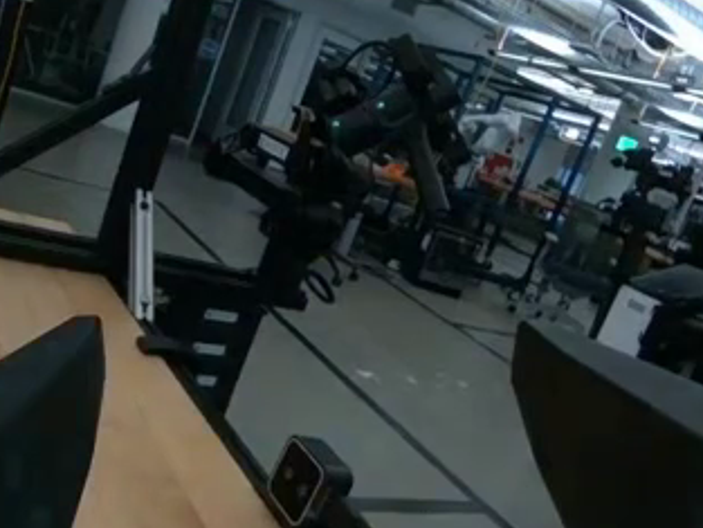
What's the camera's distance to the point at column 492, row 268? Reply in plain English. -> About 5.314 m.
which one is more distant the point at column 607, row 412 or the point at column 129, row 171
Reply in plain English. -> The point at column 129, row 171 lies farther out.
Say the depth of the point at column 398, row 463. Reply in plain English. -> Roughly 2.737 m from the viewpoint.
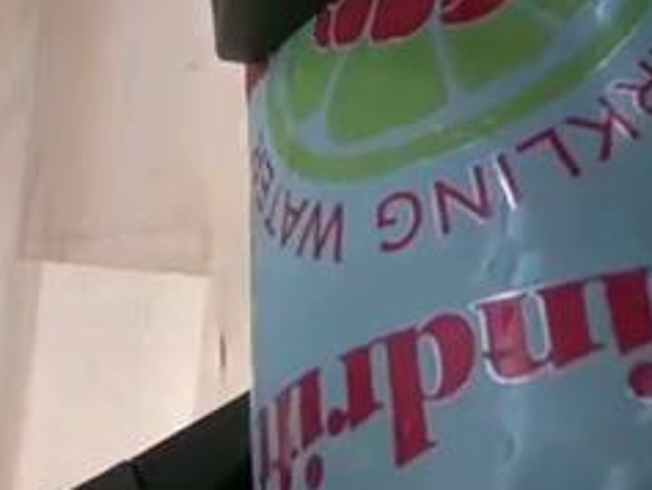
What's the camera's distance to the point at column 136, row 53? Reply in plain English. -> About 0.246 m.
which one is more distant the point at column 94, row 4 or the point at column 592, row 254
Reply in plain English. -> The point at column 94, row 4 lies farther out.
Say the depth of the point at column 617, row 452. Reply in plain English. -> Roughly 0.058 m from the viewpoint.
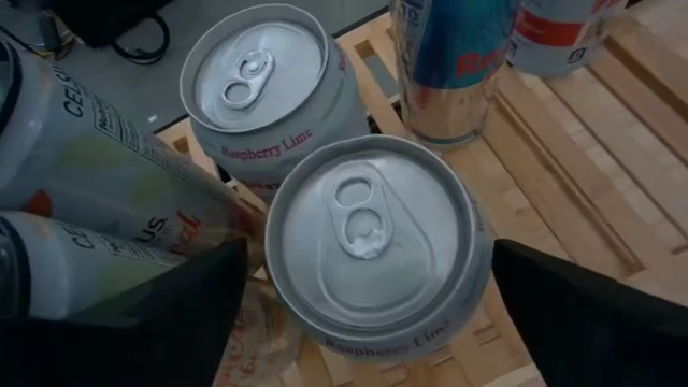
What's the camera's distance to the point at column 153, row 358? Reply in plain English. -> About 0.061 m.
which one is more distant the point at column 640, row 256 or the point at column 83, row 16
Reply in plain English. -> The point at column 83, row 16 lies farther out.
Say the depth of the point at column 313, row 345. Reply in plain English. -> Roughly 0.198 m from the viewpoint.
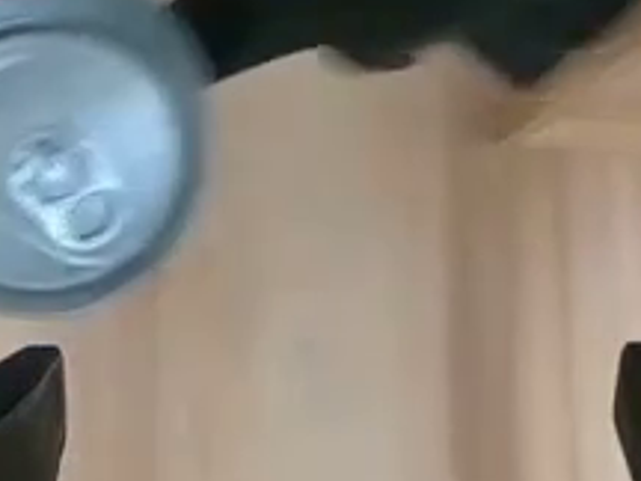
What's the camera's distance to the point at column 120, row 399? Reply in plain English. -> About 0.350 m.
Say the depth of the point at column 449, row 289. Reply in plain English. -> Roughly 0.391 m from the viewpoint.
